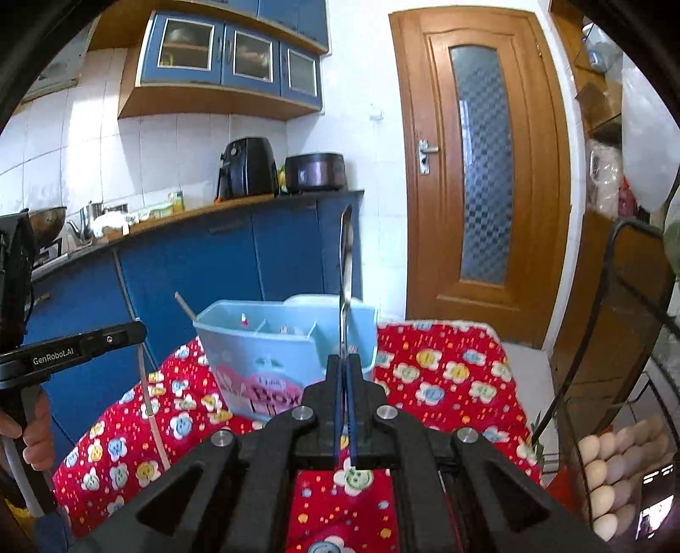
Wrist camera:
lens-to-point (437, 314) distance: 142cm
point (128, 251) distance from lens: 48cm
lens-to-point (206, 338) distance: 25cm
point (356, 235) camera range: 148cm
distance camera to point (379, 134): 121cm
